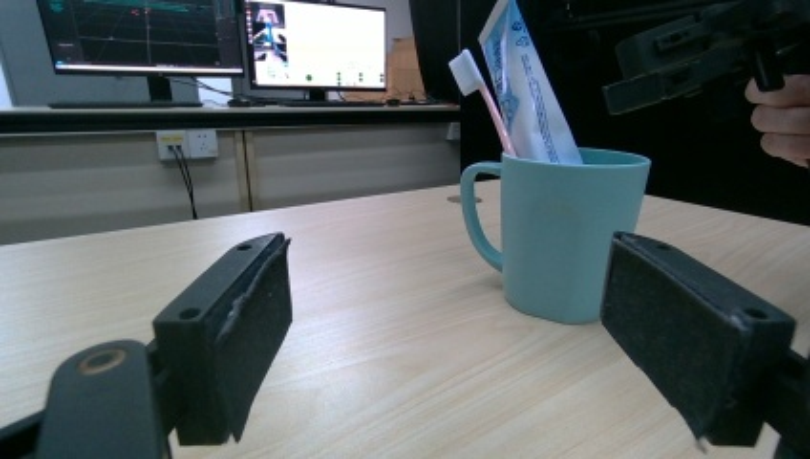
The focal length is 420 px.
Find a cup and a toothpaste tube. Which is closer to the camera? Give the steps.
Cup: pixel (570, 203), depth ≈ 23.4 cm
Toothpaste tube: pixel (532, 115), depth ≈ 26.9 cm
Compare the depths: 23.4 < 26.9
Closer to the camera: cup
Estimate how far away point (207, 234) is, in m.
0.418
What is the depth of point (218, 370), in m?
0.066
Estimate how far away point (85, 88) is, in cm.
206.0
